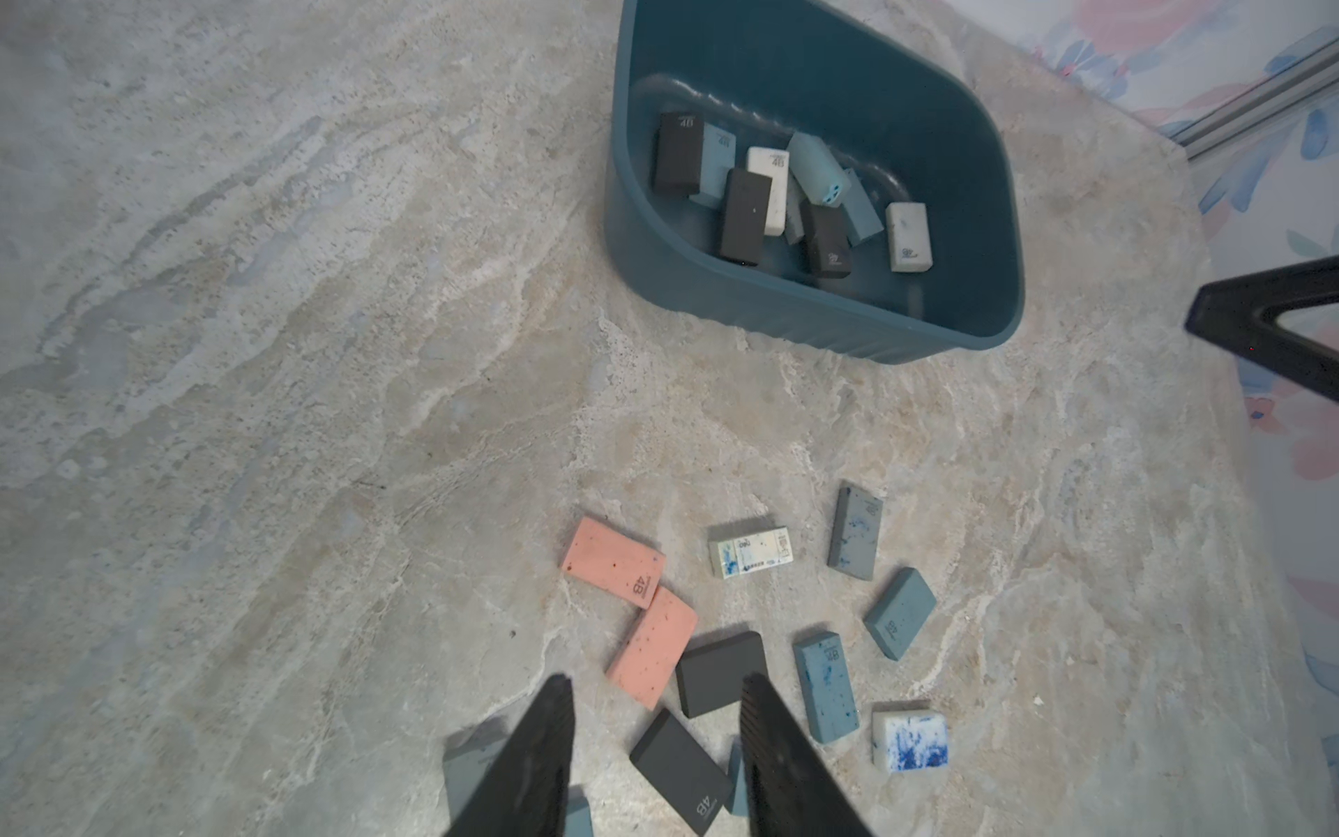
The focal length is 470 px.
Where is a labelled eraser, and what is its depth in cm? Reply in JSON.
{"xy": [899, 614], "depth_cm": 26.3}
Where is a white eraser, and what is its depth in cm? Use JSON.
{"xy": [909, 231], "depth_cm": 31.9}
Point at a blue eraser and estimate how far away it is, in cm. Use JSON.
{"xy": [820, 658], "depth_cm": 24.0}
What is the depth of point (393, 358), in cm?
20.3
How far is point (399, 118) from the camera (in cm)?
22.3
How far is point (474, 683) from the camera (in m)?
0.191
